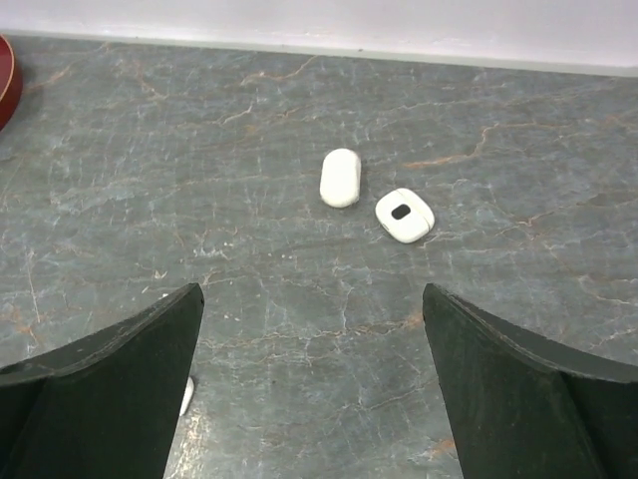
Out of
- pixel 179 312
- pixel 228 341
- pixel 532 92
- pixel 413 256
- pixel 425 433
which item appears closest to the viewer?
pixel 179 312

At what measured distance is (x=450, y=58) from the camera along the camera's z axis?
49.7 centimetres

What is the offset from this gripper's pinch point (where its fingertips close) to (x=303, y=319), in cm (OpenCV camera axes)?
(-1.0, 5.0, 20.0)

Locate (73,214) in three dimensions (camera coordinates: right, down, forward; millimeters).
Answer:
(-265, -28, 420)

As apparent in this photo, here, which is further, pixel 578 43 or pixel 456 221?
pixel 578 43

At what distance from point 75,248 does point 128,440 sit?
373 millimetres

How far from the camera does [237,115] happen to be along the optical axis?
470mm

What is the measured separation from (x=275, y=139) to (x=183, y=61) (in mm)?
197

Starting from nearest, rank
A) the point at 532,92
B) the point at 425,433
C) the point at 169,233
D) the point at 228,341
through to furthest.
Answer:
the point at 425,433 < the point at 228,341 < the point at 169,233 < the point at 532,92

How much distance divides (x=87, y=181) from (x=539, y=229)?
1.590ft

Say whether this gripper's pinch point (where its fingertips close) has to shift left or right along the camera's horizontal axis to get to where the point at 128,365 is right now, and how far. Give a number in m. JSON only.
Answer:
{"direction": "left", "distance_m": 0.043}

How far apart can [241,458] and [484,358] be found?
0.880 ft

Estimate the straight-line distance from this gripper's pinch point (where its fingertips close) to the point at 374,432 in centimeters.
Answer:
20.7

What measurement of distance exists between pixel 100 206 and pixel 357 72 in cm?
34.3

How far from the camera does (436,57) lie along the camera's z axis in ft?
1.640

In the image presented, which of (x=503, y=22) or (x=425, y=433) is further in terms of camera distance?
(x=503, y=22)

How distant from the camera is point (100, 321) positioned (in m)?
0.361

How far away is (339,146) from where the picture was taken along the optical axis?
17.21 inches

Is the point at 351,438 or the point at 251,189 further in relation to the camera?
the point at 251,189

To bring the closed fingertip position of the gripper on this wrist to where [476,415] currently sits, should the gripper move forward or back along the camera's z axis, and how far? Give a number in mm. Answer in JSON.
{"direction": "back", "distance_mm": 47}

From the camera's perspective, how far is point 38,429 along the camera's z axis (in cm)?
6.2

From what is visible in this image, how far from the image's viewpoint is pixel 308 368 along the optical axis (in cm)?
32.9

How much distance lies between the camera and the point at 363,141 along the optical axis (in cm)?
43.8

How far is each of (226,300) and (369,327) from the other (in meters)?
0.133

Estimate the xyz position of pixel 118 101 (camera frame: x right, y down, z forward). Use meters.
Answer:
(-0.256, -0.179, 0.497)

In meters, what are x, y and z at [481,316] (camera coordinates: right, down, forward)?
(0.046, 0.021, 0.108)

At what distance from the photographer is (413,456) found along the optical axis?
0.294 metres
